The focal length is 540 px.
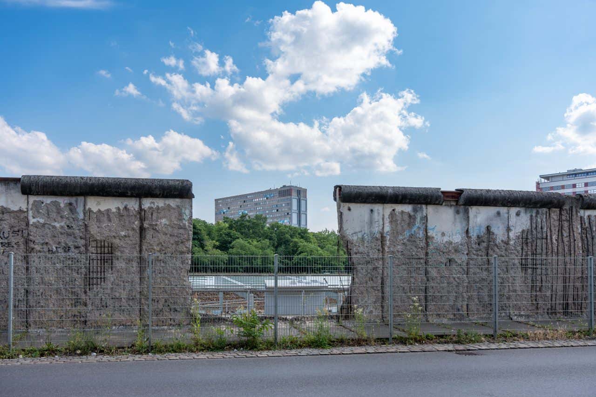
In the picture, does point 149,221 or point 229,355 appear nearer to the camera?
point 229,355

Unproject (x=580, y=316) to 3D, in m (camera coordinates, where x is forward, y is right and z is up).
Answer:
(13.69, 7.19, -3.00)

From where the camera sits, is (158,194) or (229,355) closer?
(229,355)

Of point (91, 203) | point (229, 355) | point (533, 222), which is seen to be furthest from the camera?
point (533, 222)

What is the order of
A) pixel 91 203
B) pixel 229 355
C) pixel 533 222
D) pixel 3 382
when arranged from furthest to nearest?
pixel 533 222 → pixel 91 203 → pixel 229 355 → pixel 3 382

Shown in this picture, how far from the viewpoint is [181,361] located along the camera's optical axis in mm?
8984

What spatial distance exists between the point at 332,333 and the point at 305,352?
3.46 feet

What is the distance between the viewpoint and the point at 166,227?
11398 millimetres

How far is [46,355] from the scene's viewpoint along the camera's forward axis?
9.25 meters

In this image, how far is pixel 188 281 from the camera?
10.7m

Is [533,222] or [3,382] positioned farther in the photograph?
[533,222]

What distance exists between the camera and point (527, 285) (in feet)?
44.1

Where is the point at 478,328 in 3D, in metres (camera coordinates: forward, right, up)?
(12.05, 4.04, -2.91)

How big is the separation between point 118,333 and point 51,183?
3322 mm

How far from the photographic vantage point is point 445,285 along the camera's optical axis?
11586 millimetres

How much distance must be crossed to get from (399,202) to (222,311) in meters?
4.91

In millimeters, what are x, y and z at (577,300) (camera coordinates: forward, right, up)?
(13852, 7195, -2624)

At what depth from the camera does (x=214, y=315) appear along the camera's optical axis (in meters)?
10.4

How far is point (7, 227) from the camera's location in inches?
432

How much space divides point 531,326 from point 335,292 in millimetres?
4952

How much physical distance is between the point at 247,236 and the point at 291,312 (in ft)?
180

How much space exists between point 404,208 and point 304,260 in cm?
346

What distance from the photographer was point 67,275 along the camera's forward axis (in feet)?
36.3
